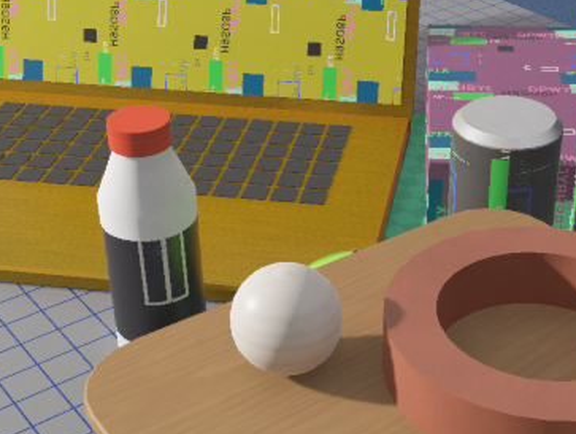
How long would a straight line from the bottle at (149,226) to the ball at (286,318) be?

17.6 cm.

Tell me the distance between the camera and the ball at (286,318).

36.3 cm.

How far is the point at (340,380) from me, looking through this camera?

38.3 cm.

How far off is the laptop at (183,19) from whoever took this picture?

80.7 cm.

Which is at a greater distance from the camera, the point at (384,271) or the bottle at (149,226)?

The bottle at (149,226).

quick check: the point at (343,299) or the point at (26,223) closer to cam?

The point at (343,299).

